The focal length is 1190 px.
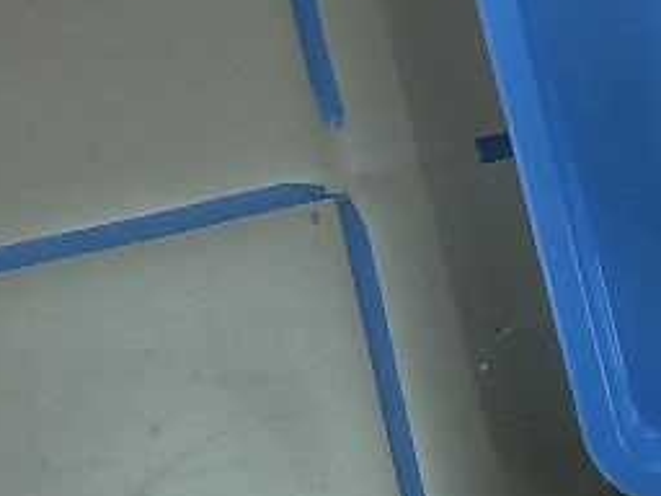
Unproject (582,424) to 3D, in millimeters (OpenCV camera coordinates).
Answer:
(99, 69, 460)

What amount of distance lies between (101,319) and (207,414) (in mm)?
60

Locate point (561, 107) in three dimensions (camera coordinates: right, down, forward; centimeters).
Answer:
(9.4, -5.7, 48.3)

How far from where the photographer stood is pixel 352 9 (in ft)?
1.610

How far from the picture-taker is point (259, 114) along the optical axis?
49.6cm

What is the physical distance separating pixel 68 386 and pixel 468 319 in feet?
0.560

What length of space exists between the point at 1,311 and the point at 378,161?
170 mm

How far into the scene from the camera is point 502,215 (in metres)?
0.489

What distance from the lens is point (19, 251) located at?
1.665 ft

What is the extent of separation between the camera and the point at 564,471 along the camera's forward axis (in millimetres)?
492

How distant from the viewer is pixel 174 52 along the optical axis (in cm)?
49.8

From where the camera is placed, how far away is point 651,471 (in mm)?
459

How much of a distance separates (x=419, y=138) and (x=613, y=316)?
0.108 m

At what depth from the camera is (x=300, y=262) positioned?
49.7 centimetres

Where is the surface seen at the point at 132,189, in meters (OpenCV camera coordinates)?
(-0.081, -0.024, 0.502)

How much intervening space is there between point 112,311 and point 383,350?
4.51 inches

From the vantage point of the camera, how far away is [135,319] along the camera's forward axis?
0.505 meters

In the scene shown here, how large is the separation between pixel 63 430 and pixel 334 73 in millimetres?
188
